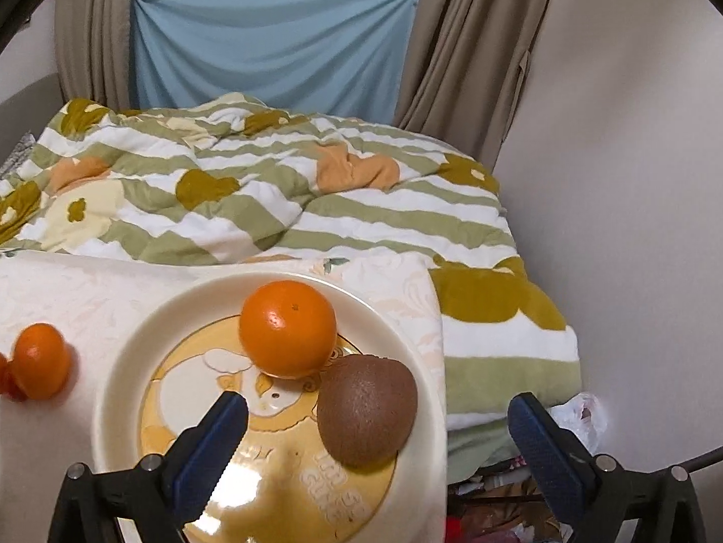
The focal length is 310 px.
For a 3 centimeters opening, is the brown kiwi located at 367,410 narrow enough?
no
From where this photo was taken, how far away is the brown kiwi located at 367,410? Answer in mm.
148 millimeters
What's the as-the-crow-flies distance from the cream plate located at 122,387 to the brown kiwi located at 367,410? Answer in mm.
149 millimeters
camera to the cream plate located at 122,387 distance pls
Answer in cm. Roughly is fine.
14 centimeters
